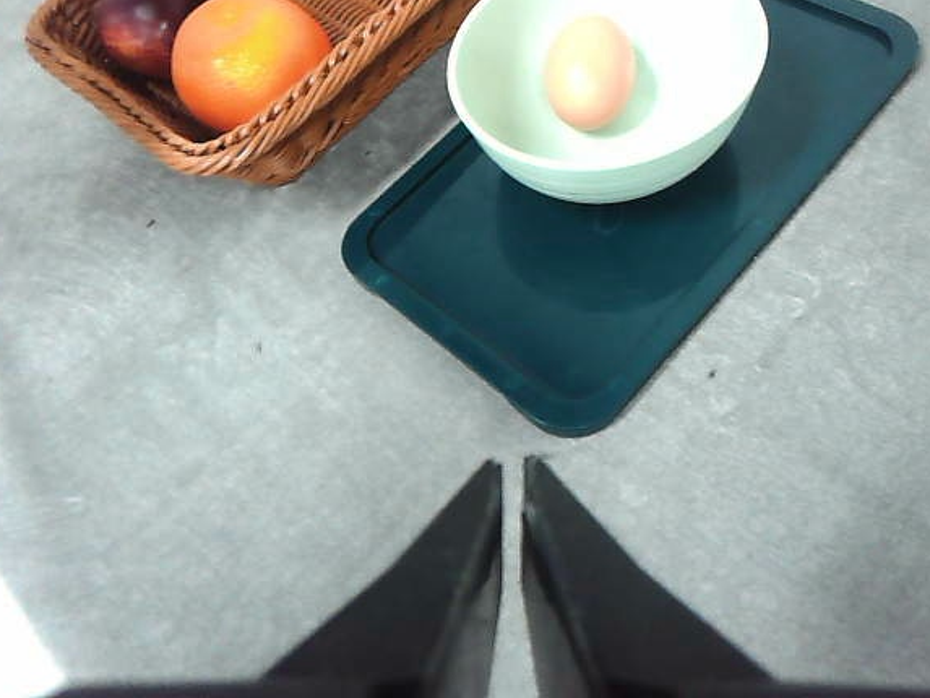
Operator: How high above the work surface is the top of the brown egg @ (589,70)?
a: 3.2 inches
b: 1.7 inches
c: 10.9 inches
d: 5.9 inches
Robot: b: 1.7 inches
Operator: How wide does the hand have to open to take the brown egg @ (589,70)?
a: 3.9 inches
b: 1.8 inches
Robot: b: 1.8 inches
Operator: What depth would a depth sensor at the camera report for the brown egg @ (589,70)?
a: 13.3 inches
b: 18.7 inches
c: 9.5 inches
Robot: a: 13.3 inches
